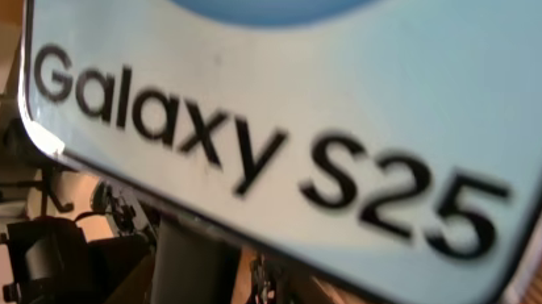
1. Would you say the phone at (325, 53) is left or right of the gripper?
right
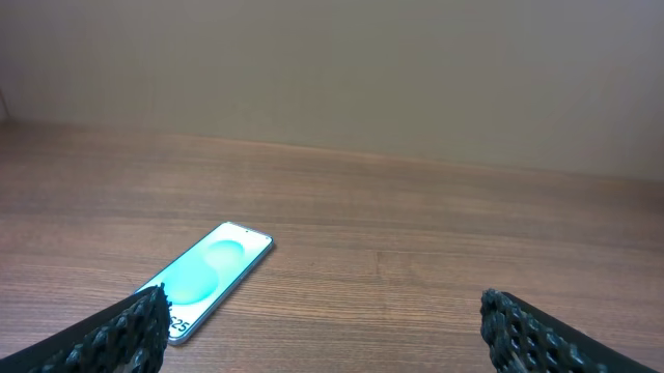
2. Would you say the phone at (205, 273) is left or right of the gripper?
left
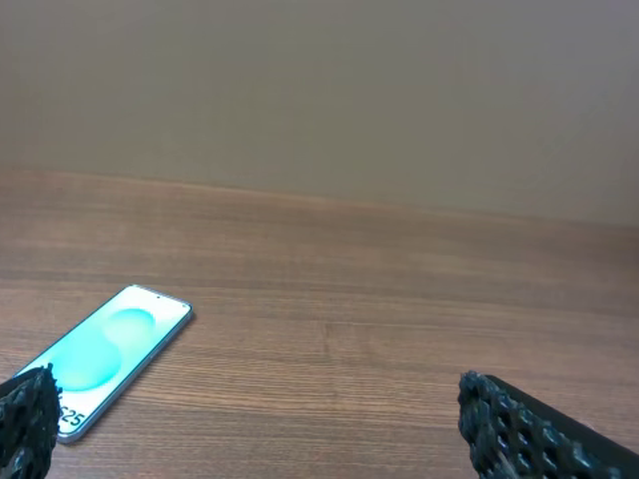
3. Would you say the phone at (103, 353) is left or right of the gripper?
left
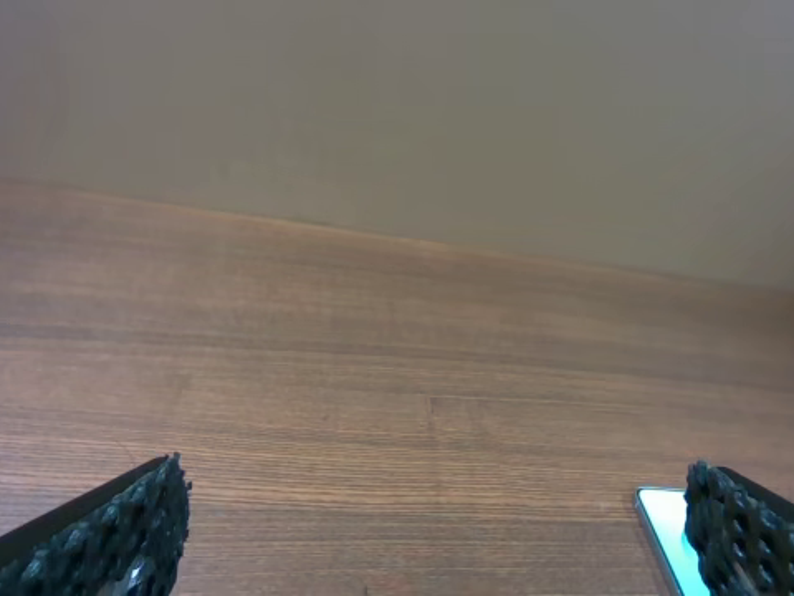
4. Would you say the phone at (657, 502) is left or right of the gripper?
right
